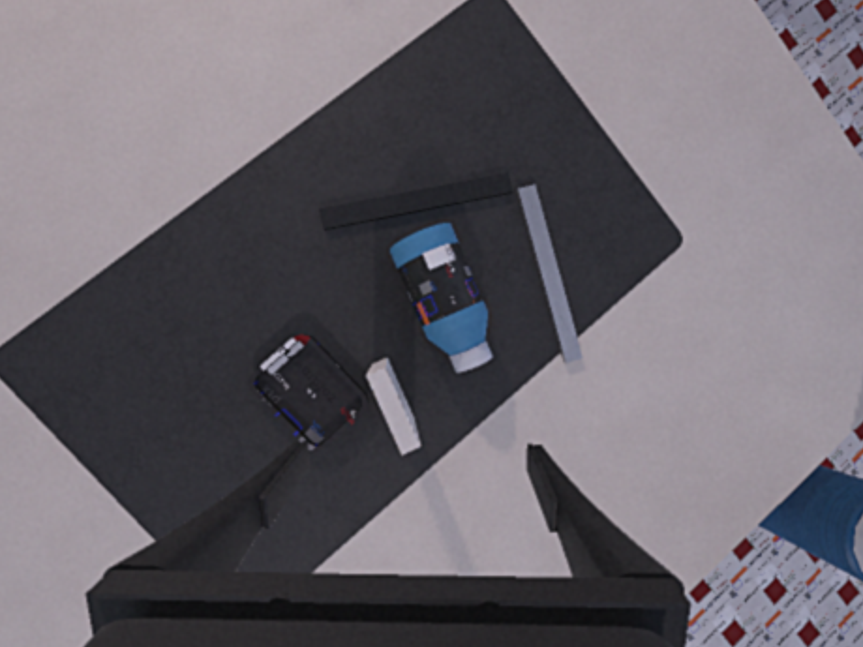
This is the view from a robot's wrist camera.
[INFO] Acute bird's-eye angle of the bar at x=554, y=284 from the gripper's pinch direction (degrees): 74
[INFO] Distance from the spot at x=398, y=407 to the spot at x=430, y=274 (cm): 9
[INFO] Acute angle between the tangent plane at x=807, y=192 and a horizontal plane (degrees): 0
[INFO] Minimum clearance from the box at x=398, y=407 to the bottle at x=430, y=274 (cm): 3
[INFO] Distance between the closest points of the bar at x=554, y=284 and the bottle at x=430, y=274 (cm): 6
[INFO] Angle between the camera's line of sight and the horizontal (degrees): 84
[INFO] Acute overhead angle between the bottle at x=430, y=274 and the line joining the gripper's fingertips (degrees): 66
